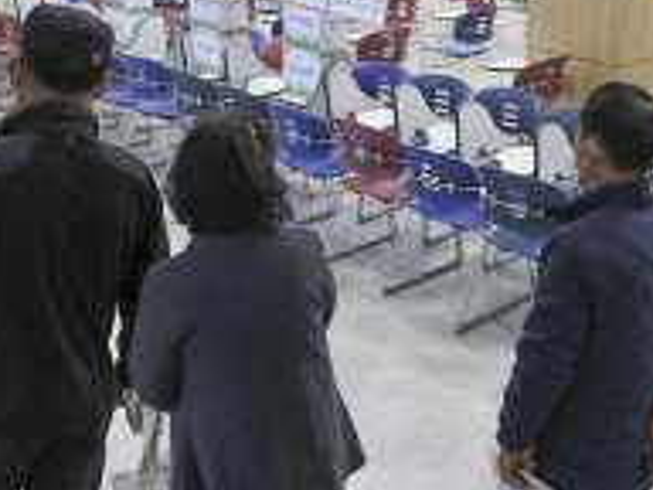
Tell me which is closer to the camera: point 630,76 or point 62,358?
point 62,358

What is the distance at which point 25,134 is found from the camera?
2360 mm

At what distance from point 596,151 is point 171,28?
6.66 m

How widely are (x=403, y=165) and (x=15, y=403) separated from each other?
3.50 meters

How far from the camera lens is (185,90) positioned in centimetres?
706

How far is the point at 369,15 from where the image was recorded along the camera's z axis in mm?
6200

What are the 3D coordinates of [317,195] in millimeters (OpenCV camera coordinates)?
(-24, -335, 7343)

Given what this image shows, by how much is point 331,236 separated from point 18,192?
4234 mm

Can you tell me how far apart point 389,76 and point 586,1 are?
138 cm

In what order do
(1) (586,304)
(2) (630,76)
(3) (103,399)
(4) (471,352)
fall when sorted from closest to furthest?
(1) (586,304) < (3) (103,399) < (4) (471,352) < (2) (630,76)

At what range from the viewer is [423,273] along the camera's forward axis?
5.91 metres

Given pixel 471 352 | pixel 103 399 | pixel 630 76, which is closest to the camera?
pixel 103 399

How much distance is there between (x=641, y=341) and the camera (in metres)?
2.19

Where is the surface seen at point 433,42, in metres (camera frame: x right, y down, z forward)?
(1.20, -2.21, 11.58)

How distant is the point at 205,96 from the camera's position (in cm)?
690

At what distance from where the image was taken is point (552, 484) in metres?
2.36

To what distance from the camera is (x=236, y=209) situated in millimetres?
2191

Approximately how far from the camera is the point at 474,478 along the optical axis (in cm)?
401

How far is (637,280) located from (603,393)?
10.5 inches

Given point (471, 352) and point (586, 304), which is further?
point (471, 352)

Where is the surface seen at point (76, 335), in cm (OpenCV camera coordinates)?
(-53, 20, 251)

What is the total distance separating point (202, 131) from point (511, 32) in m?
10.7

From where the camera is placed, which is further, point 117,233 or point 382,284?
point 382,284
